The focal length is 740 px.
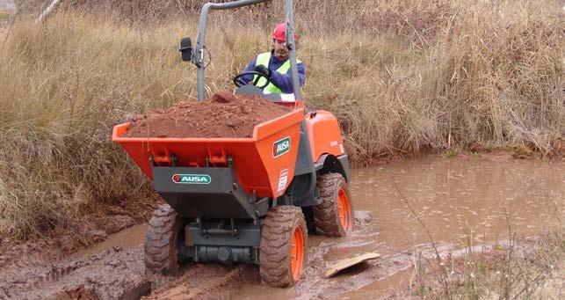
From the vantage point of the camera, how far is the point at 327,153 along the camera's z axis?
598cm

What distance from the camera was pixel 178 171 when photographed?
4.42 metres

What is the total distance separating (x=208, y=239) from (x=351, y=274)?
1.06 meters

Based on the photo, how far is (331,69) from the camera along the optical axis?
10.1 meters

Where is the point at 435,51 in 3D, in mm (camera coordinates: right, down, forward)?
(2171, -1397, 10547)

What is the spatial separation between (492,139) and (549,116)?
0.85 metres

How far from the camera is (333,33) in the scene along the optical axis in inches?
480

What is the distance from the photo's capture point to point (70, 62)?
725cm

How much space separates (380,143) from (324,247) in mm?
3658

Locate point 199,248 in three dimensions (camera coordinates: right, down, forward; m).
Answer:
(-0.55, 0.65, 4.91)

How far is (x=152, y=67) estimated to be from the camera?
7957 mm

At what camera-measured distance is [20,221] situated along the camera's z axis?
18.3ft

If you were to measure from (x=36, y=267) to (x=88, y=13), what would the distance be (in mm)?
5554

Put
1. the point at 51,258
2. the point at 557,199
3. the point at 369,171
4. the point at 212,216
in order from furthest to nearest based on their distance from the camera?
the point at 369,171, the point at 557,199, the point at 51,258, the point at 212,216

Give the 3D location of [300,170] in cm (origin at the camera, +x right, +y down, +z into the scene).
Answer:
(13, 15, 534)

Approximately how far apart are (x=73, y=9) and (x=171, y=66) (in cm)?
208

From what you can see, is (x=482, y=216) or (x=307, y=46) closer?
(x=482, y=216)

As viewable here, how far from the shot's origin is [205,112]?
4578mm

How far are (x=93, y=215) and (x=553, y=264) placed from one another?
3.80 metres

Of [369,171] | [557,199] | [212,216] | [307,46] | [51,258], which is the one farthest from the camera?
[307,46]

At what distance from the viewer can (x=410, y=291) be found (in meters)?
4.20

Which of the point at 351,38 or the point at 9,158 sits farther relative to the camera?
the point at 351,38

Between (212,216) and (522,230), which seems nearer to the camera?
(212,216)
